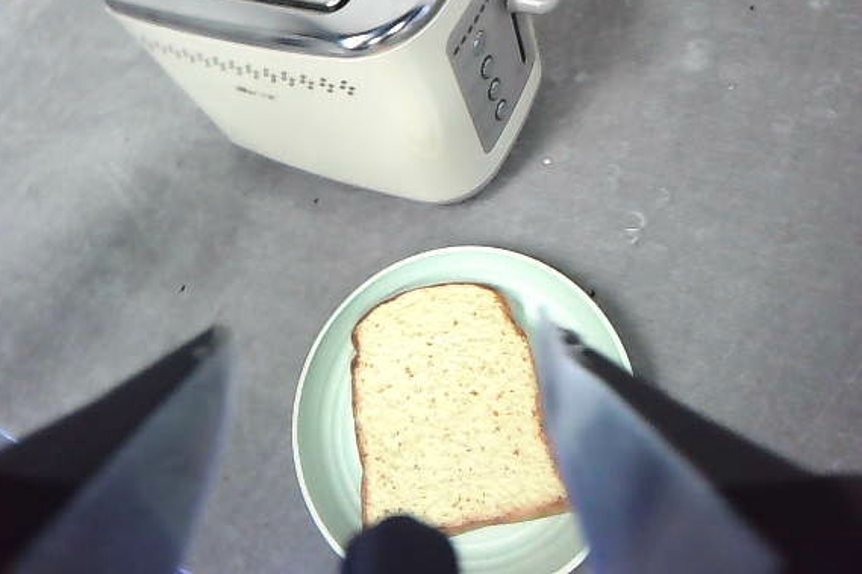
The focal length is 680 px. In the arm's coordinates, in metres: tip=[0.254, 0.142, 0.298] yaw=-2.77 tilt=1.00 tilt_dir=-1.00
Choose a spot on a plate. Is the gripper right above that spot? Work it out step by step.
Plate: at (547, 544)
Going straight down, the gripper lands at: (535, 550)
Error right in the picture ≈ 0.006 m
Error up in the picture ≈ 0.003 m
Picture right, in the arm's axes = (cos(yaw), sin(yaw)) = (cos(-2.77), sin(-2.77)) = (-0.932, -0.363)
Picture up, in the arm's axes = (-sin(yaw), cos(yaw)) = (0.363, -0.932)
Move = error right × picture right + error up × picture up = 0.006 × (-0.932, -0.363) + 0.003 × (0.363, -0.932) = (-0.005, -0.005) m
Goal = tip + move = (0.254, 0.142) + (-0.005, -0.005) = (0.249, 0.137) m
Distance to move = √((-0.005)² + (-0.005)²) = 0.007 m
Lined up (within 0.02 m)? 0.007 < 0.02, so yes
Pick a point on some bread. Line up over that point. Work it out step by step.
Bread: at (456, 456)
Going straight down, the gripper lands at: (535, 550)
Error right in the picture ≈ -0.036 m
Error up in the picture ≈ 0.045 m
Picture right, in the arm's axes = (cos(yaw), sin(yaw)) = (cos(-2.77), sin(-2.77)) = (-0.932, -0.363)
Picture up, in the arm's axes = (-sin(yaw), cos(yaw)) = (0.363, -0.932)
Move = error right × picture right + error up × picture up = -0.036 × (-0.932, -0.363) + 0.045 × (0.363, -0.932) = (0.050, -0.029) m
Goal = tip + move = (0.254, 0.142) + (0.050, -0.029) = (0.304, 0.113) m
Distance to move = √(0.050² + (-0.029)²) = 0.058 m
Lined up before moving (within 0.02 m)? 0.058 ≥ 0.02, so no
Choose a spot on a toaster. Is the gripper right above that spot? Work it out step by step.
Toaster: at (362, 52)
Going straight down, the gripper lands at: (535, 550)
Error right in the picture ≈ -0.045 m
Error up in the picture ≈ 0.204 m
Picture right, in the arm's axes = (cos(yaw), sin(yaw)) = (cos(-2.77), sin(-2.77)) = (-0.932, -0.363)
Picture up, in the arm's axes = (-sin(yaw), cos(yaw)) = (0.363, -0.932)
Move = error right × picture right + error up × picture up = -0.045 × (-0.932, -0.363) + 0.204 × (0.363, -0.932) = (0.116, -0.174) m
Goal = tip + move = (0.254, 0.142) + (0.116, -0.174) = (0.370, -0.032) m
Distance to move = √(0.116² + (-0.174)²) = 0.209 m
Lined up (within 0.02 m)? 0.209 ≥ 0.02, so no
